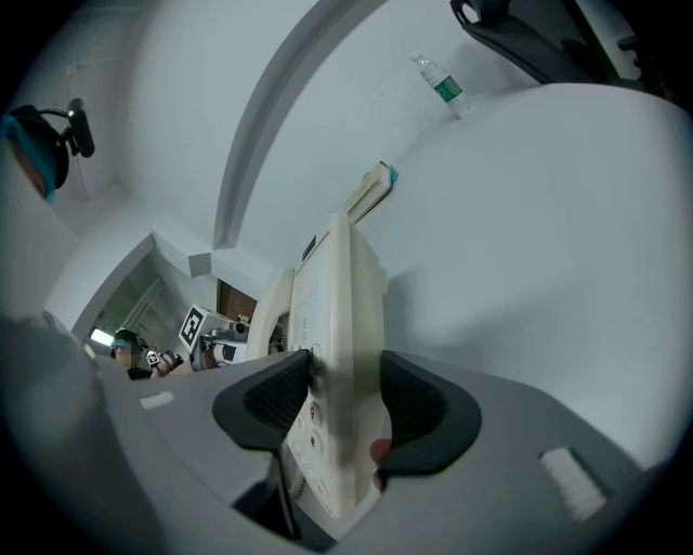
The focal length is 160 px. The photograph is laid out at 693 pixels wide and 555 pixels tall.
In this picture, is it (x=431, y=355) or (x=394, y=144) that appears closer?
(x=431, y=355)

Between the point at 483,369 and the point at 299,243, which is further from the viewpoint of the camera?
the point at 299,243

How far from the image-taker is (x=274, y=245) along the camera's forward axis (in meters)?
1.281

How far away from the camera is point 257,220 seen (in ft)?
3.717

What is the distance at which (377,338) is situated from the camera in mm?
98

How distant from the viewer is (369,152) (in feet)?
2.322

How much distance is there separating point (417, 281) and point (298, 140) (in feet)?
3.145

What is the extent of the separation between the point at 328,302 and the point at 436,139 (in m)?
0.560

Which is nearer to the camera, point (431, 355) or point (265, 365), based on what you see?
point (265, 365)

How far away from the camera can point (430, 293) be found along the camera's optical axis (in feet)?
0.558

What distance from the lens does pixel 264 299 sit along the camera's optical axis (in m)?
0.147

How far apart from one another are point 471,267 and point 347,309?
0.448ft

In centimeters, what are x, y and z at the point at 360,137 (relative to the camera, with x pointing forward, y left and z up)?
(66.6, -6.2, 67.6)

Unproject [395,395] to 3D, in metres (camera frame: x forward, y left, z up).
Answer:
(0.074, -0.026, -0.064)

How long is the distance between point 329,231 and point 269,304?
8.7 centimetres

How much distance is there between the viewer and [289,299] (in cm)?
14.6

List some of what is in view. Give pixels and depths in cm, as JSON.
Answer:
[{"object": "telephone", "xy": [336, 324], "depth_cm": 8.8}]

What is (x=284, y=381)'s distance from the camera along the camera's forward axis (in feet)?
0.227
